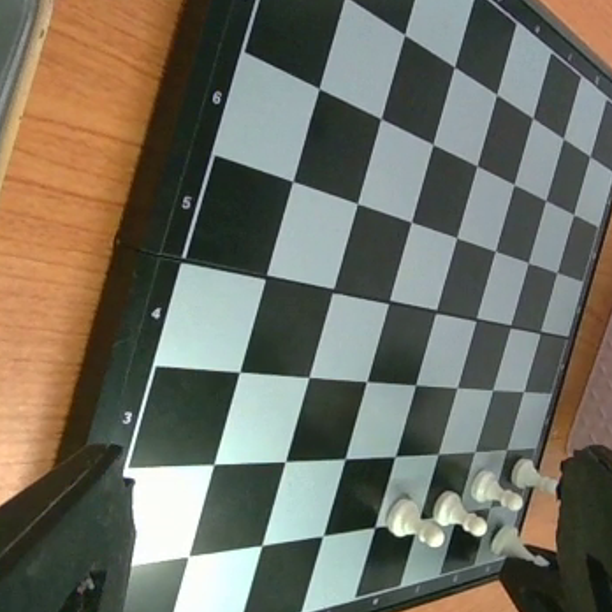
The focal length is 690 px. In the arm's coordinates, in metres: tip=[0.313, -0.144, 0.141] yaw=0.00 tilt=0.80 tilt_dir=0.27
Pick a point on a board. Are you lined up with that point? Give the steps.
Board: at (384, 159)
Where the gripper would land if lowered straight down: (10, 288)
Offset right in the picture ≈ 0.129 m
Offset up in the picture ≈ 0.024 m
Picture right, in the arm's axes = (cos(yaw), sin(yaw)) = (cos(0.00), sin(0.00)) = (1.000, 0.000)
Picture up, in the arm's axes = (-sin(yaw), cos(yaw)) = (0.000, 1.000)
Move = offset right × picture right + offset up × picture up = 0.129 × (1.000, 0.000) + 0.024 × (0.000, 1.000) = (0.129, 0.024) m
Target = tip + move = (0.313, -0.144) + (0.129, 0.024) = (0.442, -0.120) m
Distance to move = √(0.129² + 0.024²) = 0.131 m
Lined up (within 0.02 m)? 0.131 ≥ 0.02, so no
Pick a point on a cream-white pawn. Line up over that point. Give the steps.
Cream-white pawn: at (486, 484)
Where the gripper would land if lowered straight down: (10, 288)
Offset right in the picture ≈ 0.203 m
Offset up in the picture ≈ -0.145 m
Picture right, in the arm's axes = (cos(yaw), sin(yaw)) = (cos(0.00), sin(0.00)) = (1.000, 0.000)
Picture up, in the arm's axes = (-sin(yaw), cos(yaw)) = (0.000, 1.000)
Move = offset right × picture right + offset up × picture up = 0.203 × (1.000, 0.000) + (-0.145) × (0.000, 1.000) = (0.203, -0.145) m
Target = tip + move = (0.313, -0.144) + (0.203, -0.145) = (0.516, -0.289) m
Distance to move = √(0.203² + (-0.145)²) = 0.249 m
Lined up to begin with (within 0.02 m)? 0.249 ≥ 0.02, so no
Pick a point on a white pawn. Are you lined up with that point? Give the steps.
White pawn: at (451, 510)
Where the gripper would land if lowered straight down: (10, 288)
Offset right in the picture ≈ 0.172 m
Offset up in the picture ≈ -0.144 m
Picture right, in the arm's axes = (cos(yaw), sin(yaw)) = (cos(0.00), sin(0.00)) = (1.000, 0.000)
Picture up, in the arm's axes = (-sin(yaw), cos(yaw)) = (0.000, 1.000)
Move = offset right × picture right + offset up × picture up = 0.172 × (1.000, 0.000) + (-0.144) × (0.000, 1.000) = (0.172, -0.144) m
Target = tip + move = (0.313, -0.144) + (0.172, -0.144) = (0.485, -0.288) m
Distance to move = √(0.172² + (-0.144)²) = 0.224 m
Lined up (within 0.02 m)? 0.224 ≥ 0.02, so no
